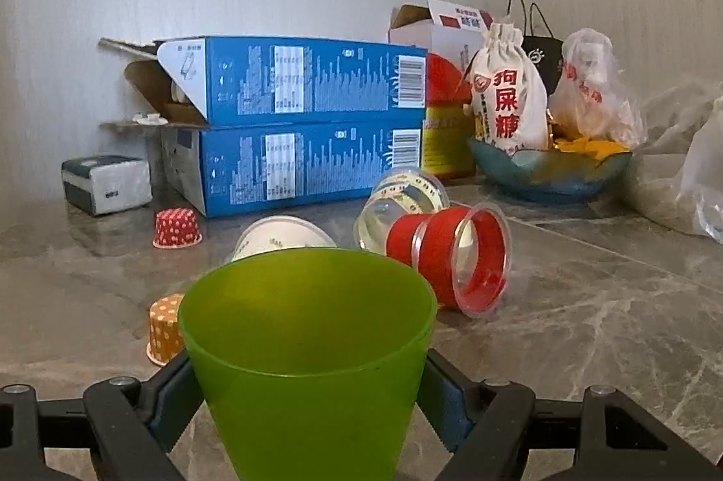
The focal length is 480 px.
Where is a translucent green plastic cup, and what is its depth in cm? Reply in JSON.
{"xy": [306, 348], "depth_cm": 16.8}
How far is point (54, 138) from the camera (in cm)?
66.0
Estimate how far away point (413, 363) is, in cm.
11.3
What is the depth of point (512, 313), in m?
0.316
